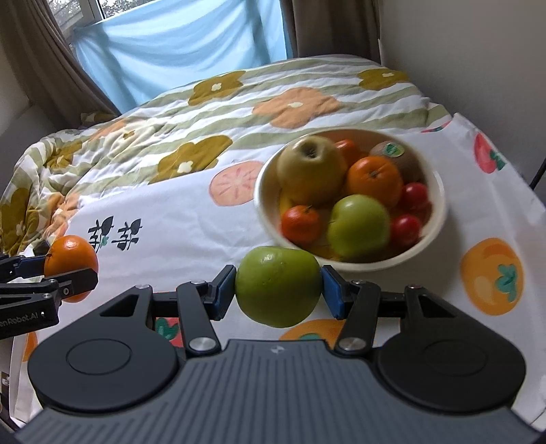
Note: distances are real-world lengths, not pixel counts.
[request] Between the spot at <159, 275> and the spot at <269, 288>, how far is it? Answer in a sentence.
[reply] The segment joining the spot at <269, 288> and the spot at <159, 275> has a length of 7.7 inches.
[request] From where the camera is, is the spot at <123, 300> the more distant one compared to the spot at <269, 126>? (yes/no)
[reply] no
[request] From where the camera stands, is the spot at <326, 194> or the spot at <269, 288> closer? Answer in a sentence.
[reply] Out of the spot at <326, 194> and the spot at <269, 288>, closest to the camera is the spot at <269, 288>.
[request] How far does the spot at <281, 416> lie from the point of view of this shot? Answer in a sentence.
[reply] The distance between the lens and the spot at <281, 416> is 1.4 inches.
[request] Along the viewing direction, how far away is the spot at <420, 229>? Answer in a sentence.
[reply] The estimated depth of the spot at <420, 229> from the camera is 7.9 inches.
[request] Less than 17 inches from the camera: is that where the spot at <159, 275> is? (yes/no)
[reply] yes
